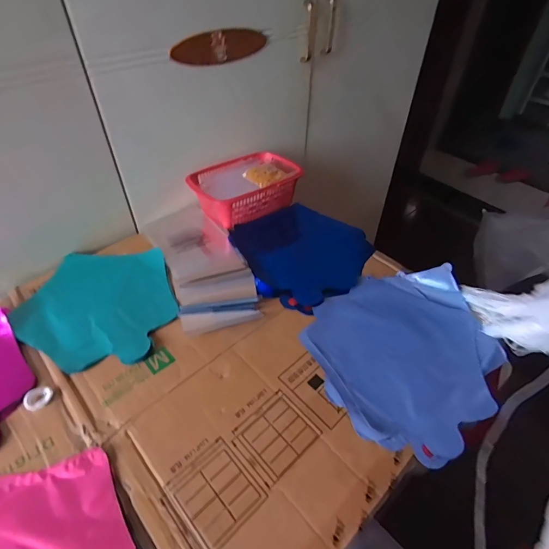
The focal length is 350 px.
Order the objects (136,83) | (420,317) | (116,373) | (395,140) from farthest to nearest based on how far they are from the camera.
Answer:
1. (395,140)
2. (136,83)
3. (420,317)
4. (116,373)

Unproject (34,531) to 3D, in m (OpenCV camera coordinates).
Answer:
(-0.227, 0.242, 0.334)

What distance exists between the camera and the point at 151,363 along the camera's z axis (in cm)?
47.0

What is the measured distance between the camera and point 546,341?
1.432 ft

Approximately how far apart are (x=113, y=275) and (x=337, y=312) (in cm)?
37.2

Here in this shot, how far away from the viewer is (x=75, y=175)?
66.2cm

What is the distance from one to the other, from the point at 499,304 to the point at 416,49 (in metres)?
0.877

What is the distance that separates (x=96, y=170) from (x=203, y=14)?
40.8 centimetres

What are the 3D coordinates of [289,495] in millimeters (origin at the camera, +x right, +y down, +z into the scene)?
(16, 230, 369)

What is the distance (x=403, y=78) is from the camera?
109.6 cm

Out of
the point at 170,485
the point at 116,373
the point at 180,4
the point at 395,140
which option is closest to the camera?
the point at 170,485

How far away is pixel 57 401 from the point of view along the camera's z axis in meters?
0.434

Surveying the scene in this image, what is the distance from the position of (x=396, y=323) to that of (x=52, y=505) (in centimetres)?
47.2

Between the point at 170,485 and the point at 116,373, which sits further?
the point at 116,373

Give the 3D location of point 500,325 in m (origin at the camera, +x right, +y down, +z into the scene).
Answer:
(0.320, 0.073, 0.502)

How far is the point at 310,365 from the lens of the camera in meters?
0.472

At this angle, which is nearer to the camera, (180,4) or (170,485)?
(170,485)

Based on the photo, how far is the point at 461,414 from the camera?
43.4 centimetres

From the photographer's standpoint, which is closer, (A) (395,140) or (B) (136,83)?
(B) (136,83)

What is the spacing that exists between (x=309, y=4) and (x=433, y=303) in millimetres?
602

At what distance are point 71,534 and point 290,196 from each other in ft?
2.024

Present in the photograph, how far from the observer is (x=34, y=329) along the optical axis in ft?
1.654

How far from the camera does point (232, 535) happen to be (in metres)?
0.341
